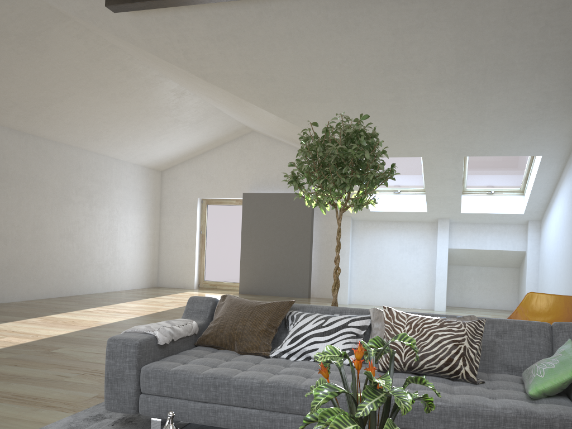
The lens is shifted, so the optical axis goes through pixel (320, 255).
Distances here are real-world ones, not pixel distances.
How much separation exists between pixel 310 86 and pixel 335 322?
164 inches

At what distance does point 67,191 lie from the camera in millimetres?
9059

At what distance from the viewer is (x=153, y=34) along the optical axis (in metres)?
5.73

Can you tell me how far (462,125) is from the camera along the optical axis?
654 centimetres

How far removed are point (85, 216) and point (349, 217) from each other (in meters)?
5.07

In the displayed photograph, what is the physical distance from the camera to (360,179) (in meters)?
3.28

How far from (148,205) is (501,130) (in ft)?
26.4

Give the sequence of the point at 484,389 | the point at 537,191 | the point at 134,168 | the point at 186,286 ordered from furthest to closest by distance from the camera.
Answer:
the point at 186,286, the point at 134,168, the point at 537,191, the point at 484,389

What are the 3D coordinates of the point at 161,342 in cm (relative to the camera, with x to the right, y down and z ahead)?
(-87, 47, 271)

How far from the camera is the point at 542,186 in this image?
767 cm

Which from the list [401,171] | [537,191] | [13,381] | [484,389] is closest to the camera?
[484,389]

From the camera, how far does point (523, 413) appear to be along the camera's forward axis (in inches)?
81.8

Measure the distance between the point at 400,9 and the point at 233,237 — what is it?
297 inches

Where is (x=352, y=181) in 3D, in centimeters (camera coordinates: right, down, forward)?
(21, -49, 327)

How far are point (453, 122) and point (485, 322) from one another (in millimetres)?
4265

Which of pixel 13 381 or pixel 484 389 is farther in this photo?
pixel 13 381

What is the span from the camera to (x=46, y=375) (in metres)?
3.81

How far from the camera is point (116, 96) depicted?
7.95 meters

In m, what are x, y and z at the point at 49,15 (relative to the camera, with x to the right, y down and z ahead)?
(-3.15, -2.79, 5.77)

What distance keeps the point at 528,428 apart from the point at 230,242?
10.1 m

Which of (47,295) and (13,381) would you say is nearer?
(13,381)

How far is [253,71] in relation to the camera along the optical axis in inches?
240

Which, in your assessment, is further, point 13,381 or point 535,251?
point 535,251
